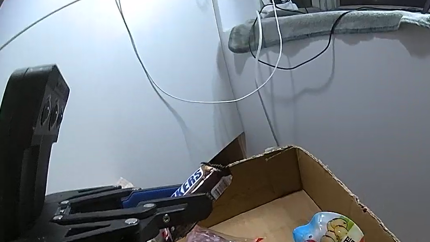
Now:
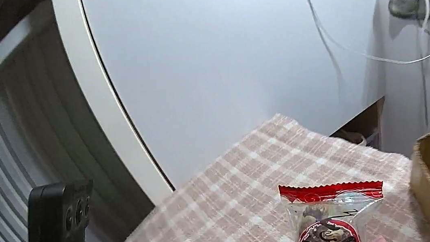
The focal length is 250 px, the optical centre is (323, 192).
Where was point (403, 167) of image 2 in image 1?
hidden
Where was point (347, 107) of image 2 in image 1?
[199, 153]
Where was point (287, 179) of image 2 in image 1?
out of view
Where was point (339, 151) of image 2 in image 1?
hidden
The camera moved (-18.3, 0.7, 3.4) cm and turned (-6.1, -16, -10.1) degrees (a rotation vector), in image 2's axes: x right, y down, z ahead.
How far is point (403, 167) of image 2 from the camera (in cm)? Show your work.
Match in image 1: hidden, so can't triangulate
Estimated depth ~ 29.0 cm
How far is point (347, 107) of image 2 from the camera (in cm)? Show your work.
Match in image 1: (199, 153)
Lens distortion: too large to triangulate
Estimated depth ~ 60.3 cm
